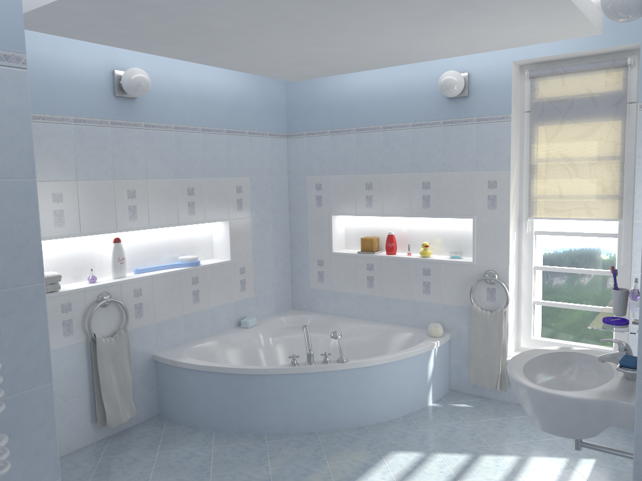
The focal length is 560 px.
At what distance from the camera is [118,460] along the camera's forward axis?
332cm

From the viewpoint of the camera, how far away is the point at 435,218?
4408 millimetres

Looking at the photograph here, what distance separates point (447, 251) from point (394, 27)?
204 cm

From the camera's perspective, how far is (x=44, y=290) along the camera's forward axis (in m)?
1.78

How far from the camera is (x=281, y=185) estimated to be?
4.93 m

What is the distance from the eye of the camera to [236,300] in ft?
14.9

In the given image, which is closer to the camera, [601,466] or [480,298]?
[601,466]

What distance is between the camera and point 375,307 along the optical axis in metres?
4.60

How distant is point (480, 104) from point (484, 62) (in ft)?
0.92

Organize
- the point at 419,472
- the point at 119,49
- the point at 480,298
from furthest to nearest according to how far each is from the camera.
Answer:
the point at 480,298 > the point at 119,49 > the point at 419,472

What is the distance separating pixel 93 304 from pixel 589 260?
3.29 meters

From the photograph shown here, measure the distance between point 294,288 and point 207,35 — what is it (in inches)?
106

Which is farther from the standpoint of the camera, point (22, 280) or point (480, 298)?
point (480, 298)

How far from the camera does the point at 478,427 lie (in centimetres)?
363

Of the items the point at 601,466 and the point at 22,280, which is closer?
the point at 22,280

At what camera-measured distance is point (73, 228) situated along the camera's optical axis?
337 cm

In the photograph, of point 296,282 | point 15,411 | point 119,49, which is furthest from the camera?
point 296,282

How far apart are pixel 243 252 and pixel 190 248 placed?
0.44m

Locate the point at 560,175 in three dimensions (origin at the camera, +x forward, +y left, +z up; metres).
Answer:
(3.81, -1.64, 0.45)

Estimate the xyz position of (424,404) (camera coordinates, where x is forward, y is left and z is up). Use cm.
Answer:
(396, -73, -117)

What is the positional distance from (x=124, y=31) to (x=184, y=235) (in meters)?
1.84

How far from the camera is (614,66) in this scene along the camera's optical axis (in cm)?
353

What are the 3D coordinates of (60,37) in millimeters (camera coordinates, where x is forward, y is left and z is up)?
(3251, 1523, 1186)
